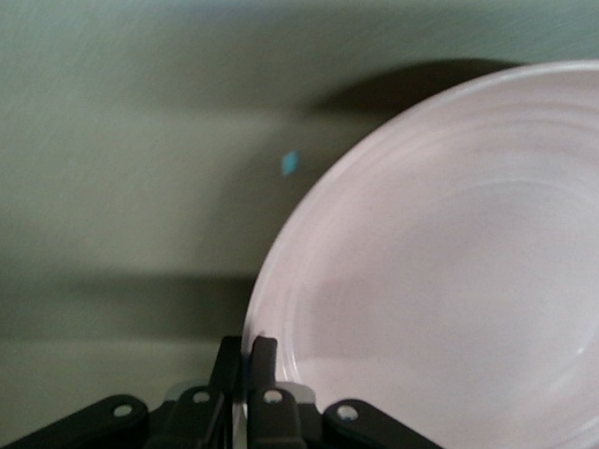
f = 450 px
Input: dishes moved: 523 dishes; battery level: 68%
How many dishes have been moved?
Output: 523 dishes
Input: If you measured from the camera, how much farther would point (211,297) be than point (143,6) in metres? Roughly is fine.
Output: 0.04
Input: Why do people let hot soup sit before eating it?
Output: They let it cool so it doesn't burn their mouth.
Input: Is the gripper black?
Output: Yes, it's black.
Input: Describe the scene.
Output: A black gripper at the bottom is at the rim of a large, pale pink round dish. The dish fills much of the right side, against a plain grey-green surface with soft shadows and a small blue mark.
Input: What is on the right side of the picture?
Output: It is a pale pink round dish, partly cut off by the edge of the picture.
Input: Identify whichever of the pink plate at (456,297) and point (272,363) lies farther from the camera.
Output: pink plate at (456,297)
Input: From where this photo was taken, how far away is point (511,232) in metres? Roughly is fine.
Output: 0.17
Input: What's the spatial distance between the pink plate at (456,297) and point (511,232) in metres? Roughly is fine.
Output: 0.03
